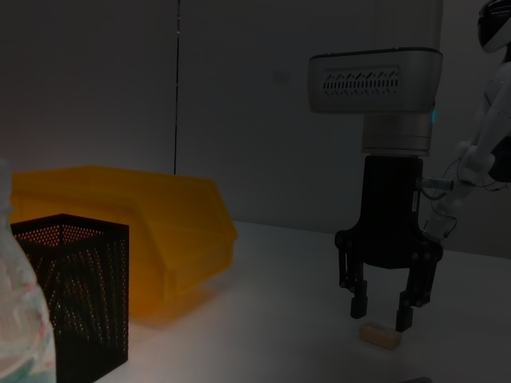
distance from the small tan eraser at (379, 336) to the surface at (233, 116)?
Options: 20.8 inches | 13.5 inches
20.8 inches

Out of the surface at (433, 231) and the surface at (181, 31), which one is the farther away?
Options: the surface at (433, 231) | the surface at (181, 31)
the surface at (433, 231)

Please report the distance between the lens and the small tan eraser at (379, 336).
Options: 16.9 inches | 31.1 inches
16.9 inches

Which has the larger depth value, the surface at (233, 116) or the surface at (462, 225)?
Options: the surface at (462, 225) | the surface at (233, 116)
the surface at (462, 225)

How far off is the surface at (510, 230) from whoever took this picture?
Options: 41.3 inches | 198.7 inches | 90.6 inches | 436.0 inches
90.6 inches

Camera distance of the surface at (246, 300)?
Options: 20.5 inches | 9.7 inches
20.5 inches

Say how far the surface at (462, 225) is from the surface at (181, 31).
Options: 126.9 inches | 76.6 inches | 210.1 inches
76.6 inches

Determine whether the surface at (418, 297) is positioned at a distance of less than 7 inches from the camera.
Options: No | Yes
No

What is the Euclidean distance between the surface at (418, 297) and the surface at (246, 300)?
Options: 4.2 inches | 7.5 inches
7.5 inches

